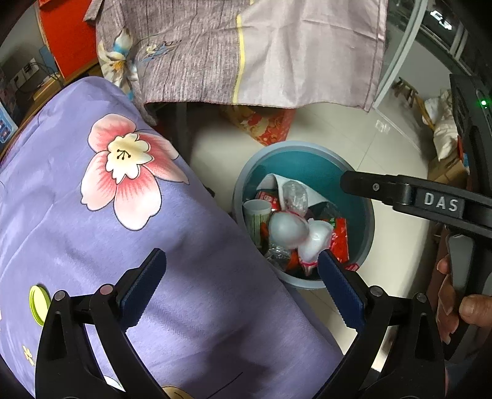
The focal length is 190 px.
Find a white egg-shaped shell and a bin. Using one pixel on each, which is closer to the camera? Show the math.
White egg-shaped shell: pixel (287, 230), depth ≈ 25.4 cm
Bin: pixel (307, 147), depth ≈ 30.3 cm
Comparison: 25.4 < 30.3
Answer: white egg-shaped shell
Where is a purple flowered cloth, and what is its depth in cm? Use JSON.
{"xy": [92, 215], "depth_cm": 16.2}
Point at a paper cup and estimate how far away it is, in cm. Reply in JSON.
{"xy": [256, 212], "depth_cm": 30.6}
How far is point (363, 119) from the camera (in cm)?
102.9
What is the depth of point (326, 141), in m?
0.89
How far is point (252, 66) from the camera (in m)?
0.37
